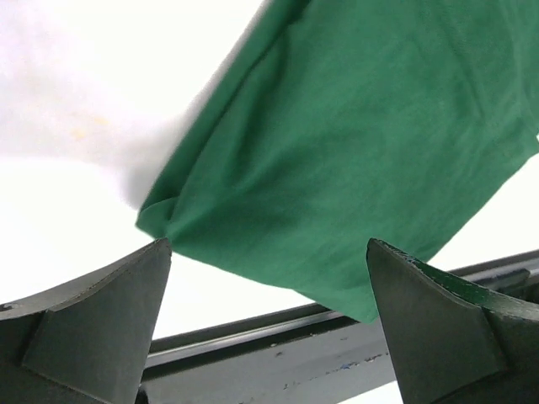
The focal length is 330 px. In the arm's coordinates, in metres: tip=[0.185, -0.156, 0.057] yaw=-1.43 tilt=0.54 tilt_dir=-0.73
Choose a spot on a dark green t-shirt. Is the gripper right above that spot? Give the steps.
Dark green t-shirt: at (354, 159)
Going straight down, the gripper lands at: (232, 201)
Error right in the image ≈ 0.078 m
Error up in the image ≈ 0.012 m
Image right, in the arm's axes = (cos(yaw), sin(yaw)) = (cos(-1.43), sin(-1.43)) = (0.140, -0.990)
Image up, in the arm's axes = (-sin(yaw), cos(yaw)) = (0.990, 0.140)
Move = error right × image right + error up × image up = 0.078 × (0.140, -0.990) + 0.012 × (0.990, 0.140) = (0.023, -0.076) m
Goal = tip + move = (0.185, -0.156) + (0.023, -0.076) = (0.208, -0.232) m
Length of the move = √(0.023² + (-0.076)²) = 0.079 m
Lined up (within 0.02 m)? 0.079 ≥ 0.02, so no
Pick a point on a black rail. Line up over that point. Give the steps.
Black rail: at (253, 361)
Going straight down, the gripper lands at: (232, 201)
Error right in the image ≈ 0.009 m
Error up in the image ≈ -0.157 m
Image right, in the arm's axes = (cos(yaw), sin(yaw)) = (cos(-1.43), sin(-1.43)) = (0.140, -0.990)
Image up, in the arm's axes = (-sin(yaw), cos(yaw)) = (0.990, 0.140)
Move = error right × image right + error up × image up = 0.009 × (0.140, -0.990) + (-0.157) × (0.990, 0.140) = (-0.154, -0.031) m
Goal = tip + move = (0.185, -0.156) + (-0.154, -0.031) = (0.031, -0.187) m
Length of the move = √((-0.154)² + (-0.031)²) = 0.157 m
Lined up already (within 0.02 m)? 0.157 ≥ 0.02, so no
